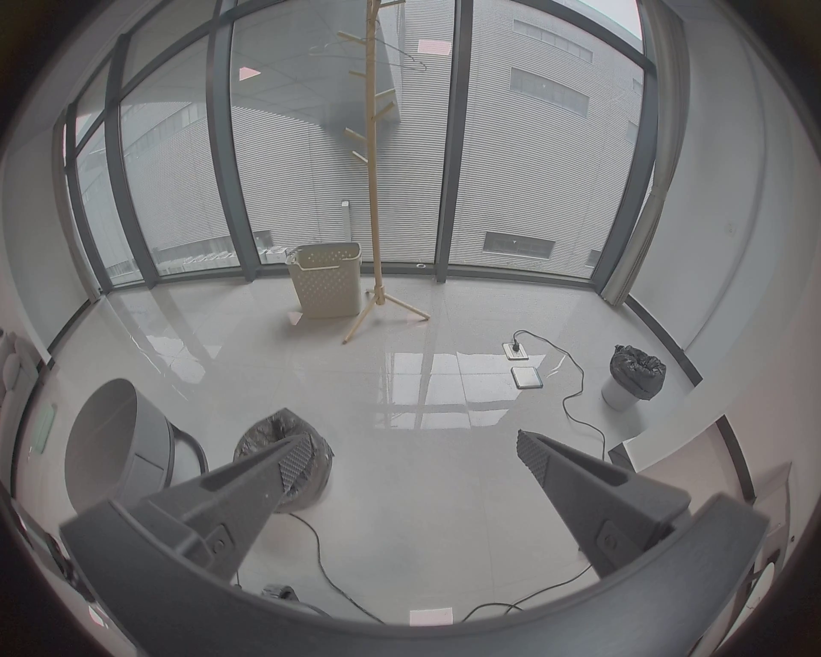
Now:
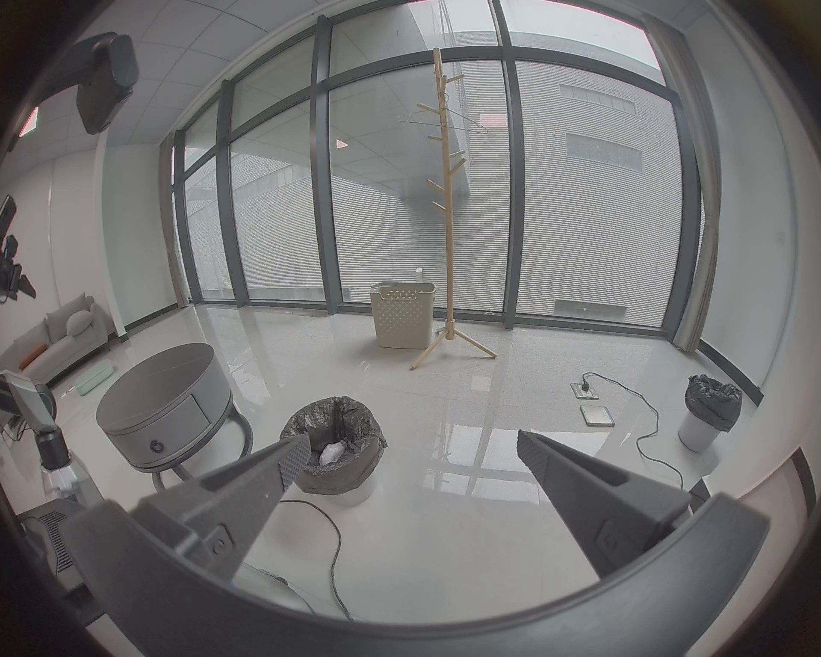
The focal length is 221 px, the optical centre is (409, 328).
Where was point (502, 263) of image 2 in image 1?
[434, 209]
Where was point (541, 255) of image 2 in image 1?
[477, 199]
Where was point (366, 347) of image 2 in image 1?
[292, 319]
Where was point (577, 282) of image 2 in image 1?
[511, 233]
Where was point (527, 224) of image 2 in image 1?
[463, 165]
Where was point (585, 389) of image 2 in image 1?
[516, 349]
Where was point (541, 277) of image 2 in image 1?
[475, 222]
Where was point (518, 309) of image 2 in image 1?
[451, 260]
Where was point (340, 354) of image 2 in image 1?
[266, 333]
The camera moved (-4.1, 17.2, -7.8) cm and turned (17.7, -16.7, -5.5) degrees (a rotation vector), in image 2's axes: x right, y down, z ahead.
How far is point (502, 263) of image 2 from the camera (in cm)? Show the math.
Match in image 1: (434, 209)
Lens distortion: too large to triangulate
Depth ≈ 149.4 cm
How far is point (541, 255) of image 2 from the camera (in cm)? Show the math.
Match in image 1: (477, 199)
Lens distortion: too large to triangulate
Depth ≈ 137.1 cm
